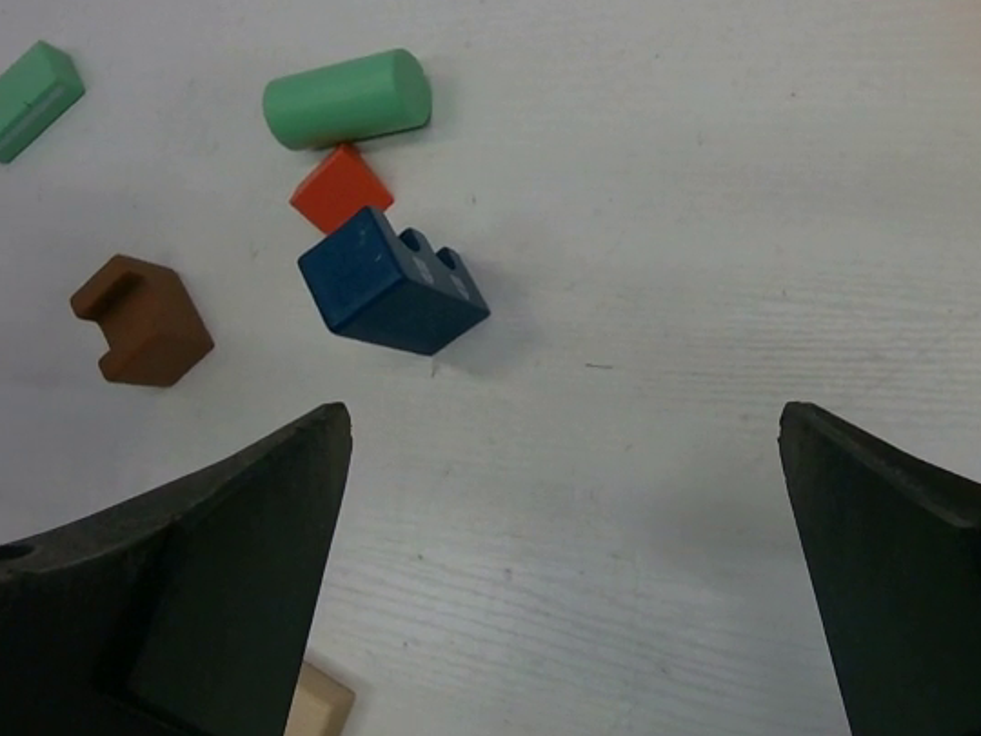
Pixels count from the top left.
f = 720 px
the blue notched wooden block near column 393, row 293 approach-axis distance ahead of gripper: 6 centimeters.
nearest to gripper (the red wooden block near column 340, row 188 | the small brown notched wooden block near column 138, row 302): The red wooden block.
the blue notched wooden block near column 393, row 293 L-R distance from jaws: Left 5 centimeters.
